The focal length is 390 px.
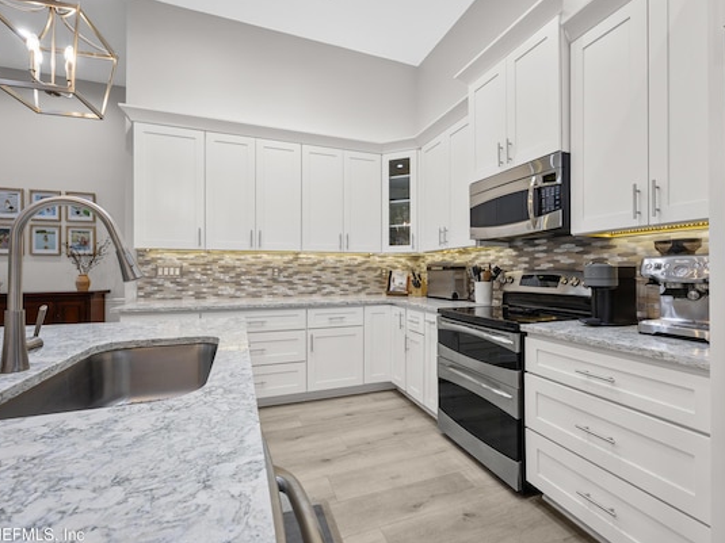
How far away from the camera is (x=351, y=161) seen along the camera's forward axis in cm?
385

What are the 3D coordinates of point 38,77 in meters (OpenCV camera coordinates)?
(-1.23, -0.74, 1.49)

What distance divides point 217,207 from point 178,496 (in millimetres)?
3241

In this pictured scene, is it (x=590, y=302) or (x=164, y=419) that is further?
(x=590, y=302)

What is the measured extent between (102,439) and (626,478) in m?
1.74

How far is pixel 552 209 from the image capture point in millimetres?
2096

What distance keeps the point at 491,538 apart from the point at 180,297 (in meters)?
3.06

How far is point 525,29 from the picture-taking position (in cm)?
225

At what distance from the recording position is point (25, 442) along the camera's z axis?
1.93 feet

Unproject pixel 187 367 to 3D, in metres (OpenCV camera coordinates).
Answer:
(-0.65, 0.36, 1.45)

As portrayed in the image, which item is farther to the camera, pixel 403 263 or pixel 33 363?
pixel 403 263

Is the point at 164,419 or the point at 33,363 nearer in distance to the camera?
the point at 164,419

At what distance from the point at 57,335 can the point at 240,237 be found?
2074 millimetres

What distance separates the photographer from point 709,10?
105cm

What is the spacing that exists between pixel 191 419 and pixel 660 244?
6.75 feet

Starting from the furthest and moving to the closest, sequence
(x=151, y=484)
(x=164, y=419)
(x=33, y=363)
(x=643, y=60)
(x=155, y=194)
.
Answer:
(x=155, y=194)
(x=643, y=60)
(x=33, y=363)
(x=164, y=419)
(x=151, y=484)

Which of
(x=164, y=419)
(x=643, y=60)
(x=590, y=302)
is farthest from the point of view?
(x=590, y=302)

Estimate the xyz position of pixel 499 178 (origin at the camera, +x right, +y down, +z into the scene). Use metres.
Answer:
(0.89, -0.60, 2.48)

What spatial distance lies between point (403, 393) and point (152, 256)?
2.58m

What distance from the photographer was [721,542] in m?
1.06

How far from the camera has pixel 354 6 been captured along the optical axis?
3.42m

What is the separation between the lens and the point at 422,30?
12.4 ft

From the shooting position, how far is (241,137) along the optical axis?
3.47 metres
